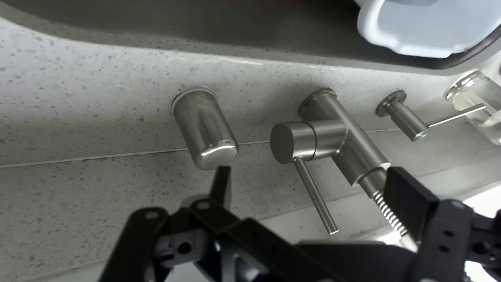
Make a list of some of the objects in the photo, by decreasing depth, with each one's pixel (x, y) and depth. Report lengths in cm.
1. clear glass jar: [474, 88], 48.5 cm
2. white plastic tub: [431, 28], 44.3 cm
3. gray sink: [316, 31], 37.9 cm
4. metal faucet: [326, 129], 30.8 cm
5. metal air gap cap: [210, 141], 24.3 cm

